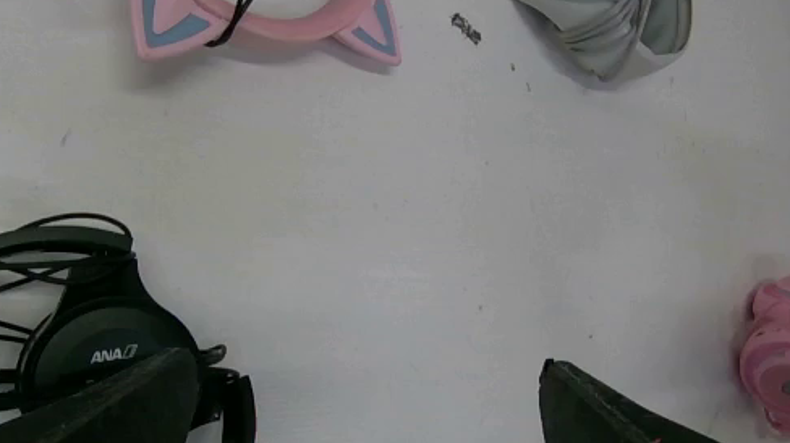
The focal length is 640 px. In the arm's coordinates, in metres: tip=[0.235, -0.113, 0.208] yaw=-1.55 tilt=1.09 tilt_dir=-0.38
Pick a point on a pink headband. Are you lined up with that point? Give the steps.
Pink headband: at (175, 15)
Spot straight below the gripper: (134, 351)
Error right in the picture ≈ -0.001 m
Error up in the picture ≈ 0.149 m
Picture right, in the arm's axes = (cos(yaw), sin(yaw)) = (cos(-1.55), sin(-1.55)) = (0.021, -1.000)
Picture up, in the arm's axes = (-sin(yaw), cos(yaw)) = (1.000, 0.021)
Move = error right · picture right + error up · picture up = -0.001 · (0.021, -1.000) + 0.149 · (1.000, 0.021) = (0.149, 0.004) m
Goal = tip + move = (0.235, -0.113) + (0.149, 0.004) = (0.384, -0.109) m
Length of the move = √(0.149² + 0.004²) = 0.149 m
Lined up (within 0.02 m)? 0.149 ≥ 0.02, so no
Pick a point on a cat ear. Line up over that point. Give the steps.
Cat ear: at (369, 37)
Spot straight below the gripper: (134, 351)
Error right in the picture ≈ 0.119 m
Error up in the picture ≈ 0.184 m
Picture right, in the arm's axes = (cos(yaw), sin(yaw)) = (cos(-1.55), sin(-1.55)) = (0.021, -1.000)
Picture up, in the arm's axes = (-sin(yaw), cos(yaw)) = (1.000, 0.021)
Move = error right · picture right + error up · picture up = 0.119 · (0.021, -1.000) + 0.184 · (1.000, 0.021) = (0.186, -0.115) m
Goal = tip + move = (0.235, -0.113) + (0.186, -0.115) = (0.421, -0.228) m
Length of the move = √(0.186² + (-0.115)²) = 0.219 m
Lined up already (within 0.02 m)? 0.219 ≥ 0.02, so no
